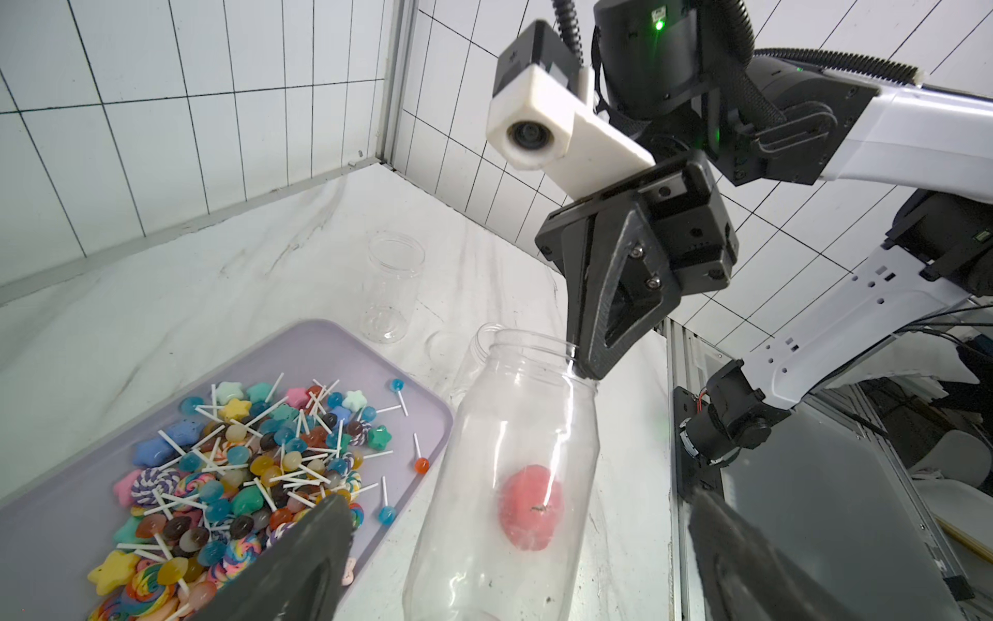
> How far away along the pointing direction is the lilac plastic tray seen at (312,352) from the gripper fingertips?
a: 166 mm b: 102 mm c: 271 mm
c
> Tell me which way, left or right, the TCP should go for the lilac plastic tray.
a: left b: right
a
